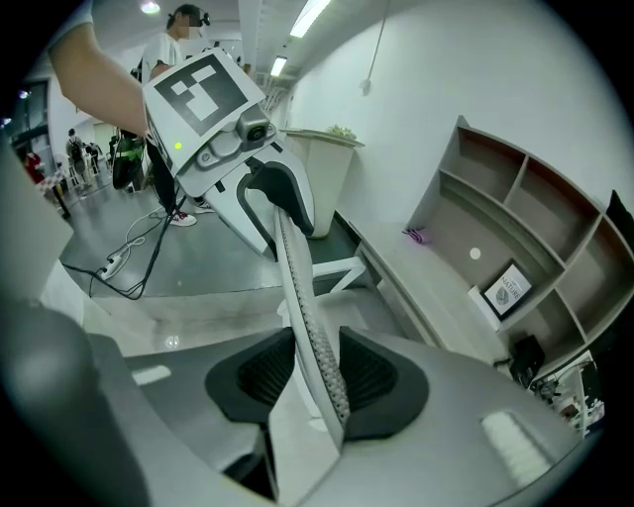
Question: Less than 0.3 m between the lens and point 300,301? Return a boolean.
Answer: true

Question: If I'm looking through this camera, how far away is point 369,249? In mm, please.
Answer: approximately 572 mm

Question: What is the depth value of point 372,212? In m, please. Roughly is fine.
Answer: approximately 1.08 m

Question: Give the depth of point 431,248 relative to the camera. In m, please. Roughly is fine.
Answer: approximately 0.65 m

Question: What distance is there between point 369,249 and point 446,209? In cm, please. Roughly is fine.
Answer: approximately 47 cm

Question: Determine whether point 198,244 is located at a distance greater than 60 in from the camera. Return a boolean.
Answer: false

